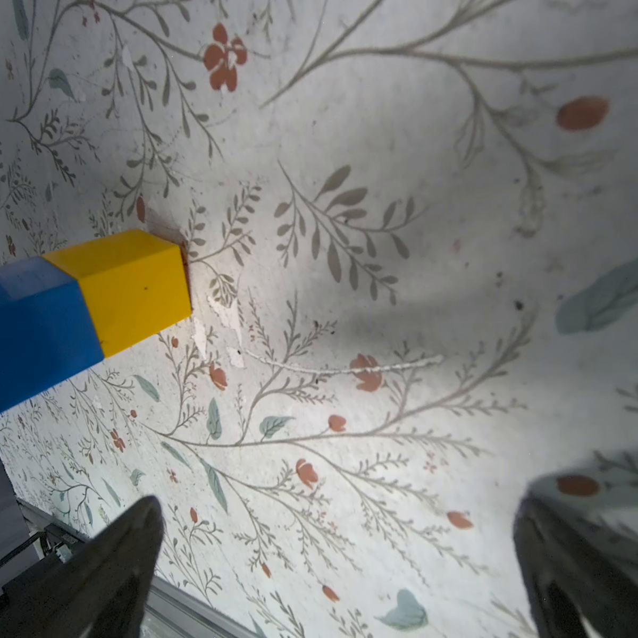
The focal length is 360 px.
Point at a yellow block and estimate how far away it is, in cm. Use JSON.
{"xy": [125, 269], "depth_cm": 13.4}
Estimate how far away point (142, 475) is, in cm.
25.0
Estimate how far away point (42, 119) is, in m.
0.197
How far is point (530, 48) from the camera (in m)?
0.071
